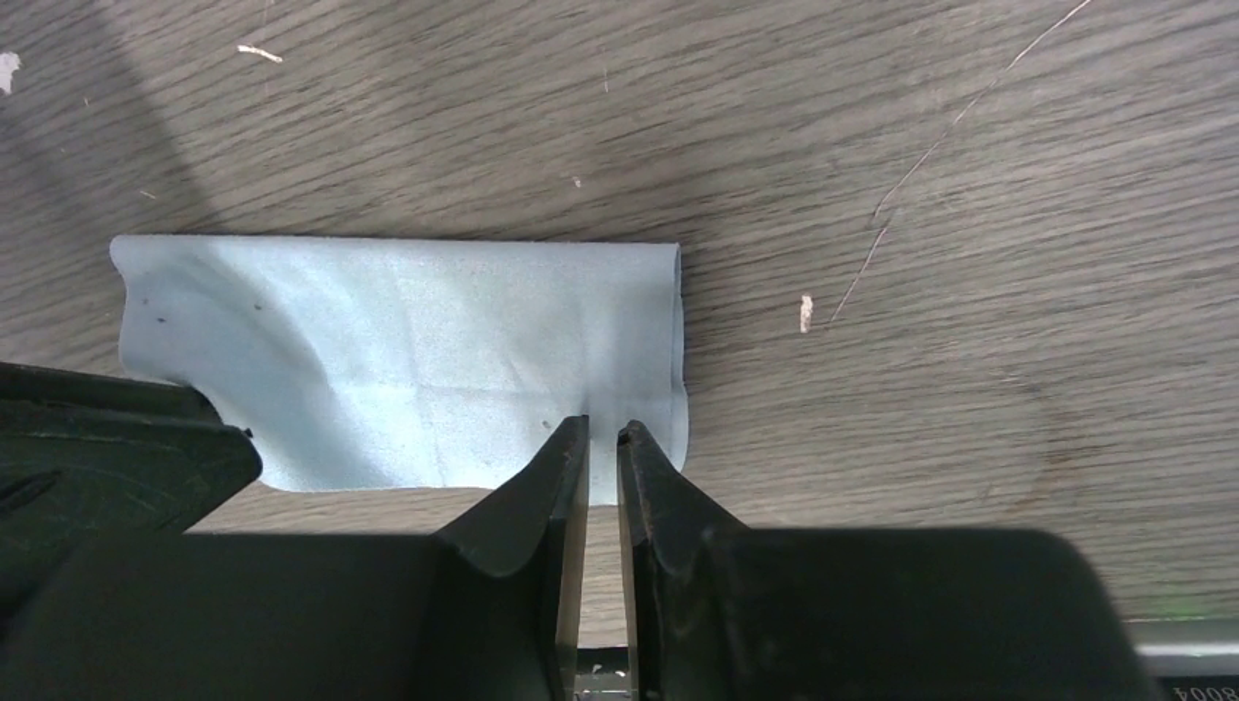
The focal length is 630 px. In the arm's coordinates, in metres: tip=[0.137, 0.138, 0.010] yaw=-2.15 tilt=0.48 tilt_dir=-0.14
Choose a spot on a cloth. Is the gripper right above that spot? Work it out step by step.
Cloth: at (402, 357)
Where the gripper would land: (600, 430)
Gap right in the picture ≈ -0.048 m
Gap up in the picture ≈ 0.015 m
Picture right, in the arm's axes = (cos(yaw), sin(yaw)) = (cos(-2.15), sin(-2.15)) = (-0.547, -0.837)
Picture up, in the arm's axes = (-sin(yaw), cos(yaw)) = (0.837, -0.547)
Move = gap right · picture right + gap up · picture up = -0.048 · (-0.547, -0.837) + 0.015 · (0.837, -0.547) = (0.039, 0.032) m
New position = tip + move = (0.137, 0.138) + (0.039, 0.032) = (0.176, 0.170) m
Length of the move = √(0.039² + 0.032²) = 0.050 m
Lined up (within 0.02 m)? 0.050 ≥ 0.02, so no
